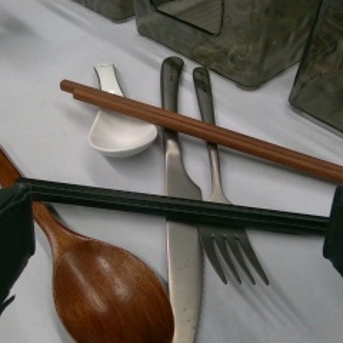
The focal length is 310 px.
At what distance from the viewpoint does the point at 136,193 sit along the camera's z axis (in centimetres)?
16.6

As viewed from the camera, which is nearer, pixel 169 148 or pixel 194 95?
pixel 169 148

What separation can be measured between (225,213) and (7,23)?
0.354 metres

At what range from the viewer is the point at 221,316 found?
0.435 feet

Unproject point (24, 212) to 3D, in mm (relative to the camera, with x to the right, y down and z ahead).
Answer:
(-37, 10, 77)

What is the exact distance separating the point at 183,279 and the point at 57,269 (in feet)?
0.186

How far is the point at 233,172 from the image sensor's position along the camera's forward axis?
18.6 centimetres

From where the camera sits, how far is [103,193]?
0.539 ft

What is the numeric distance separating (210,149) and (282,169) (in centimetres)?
4.3

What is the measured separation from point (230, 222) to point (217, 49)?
14.2cm

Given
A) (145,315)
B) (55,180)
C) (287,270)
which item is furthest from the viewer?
(55,180)

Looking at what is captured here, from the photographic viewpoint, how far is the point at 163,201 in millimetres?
165

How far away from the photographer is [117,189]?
0.180 m

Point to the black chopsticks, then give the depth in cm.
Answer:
[166,205], 16.3 cm

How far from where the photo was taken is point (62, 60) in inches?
11.26

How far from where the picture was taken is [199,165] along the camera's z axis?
191 millimetres

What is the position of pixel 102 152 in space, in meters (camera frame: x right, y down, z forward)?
(-0.042, -0.012, 0.185)

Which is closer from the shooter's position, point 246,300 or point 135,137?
point 246,300
